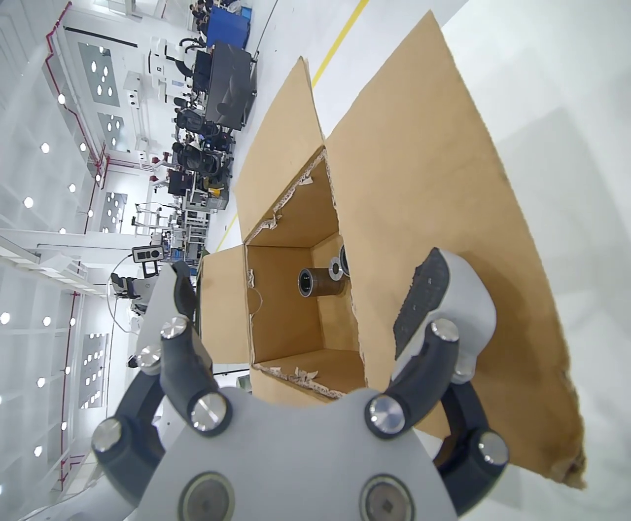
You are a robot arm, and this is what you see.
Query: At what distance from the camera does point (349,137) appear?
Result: Somewhere near 19.1 centimetres.
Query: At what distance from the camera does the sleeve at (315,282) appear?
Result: Somewhere near 42.3 centimetres.
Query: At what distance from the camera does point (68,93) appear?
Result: Somewhere near 478.4 centimetres.
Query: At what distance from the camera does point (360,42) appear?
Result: Somewhere near 138.3 centimetres.
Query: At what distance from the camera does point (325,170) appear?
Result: Somewhere near 26.6 centimetres.
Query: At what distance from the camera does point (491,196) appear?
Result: Somewhere near 10.2 centimetres.
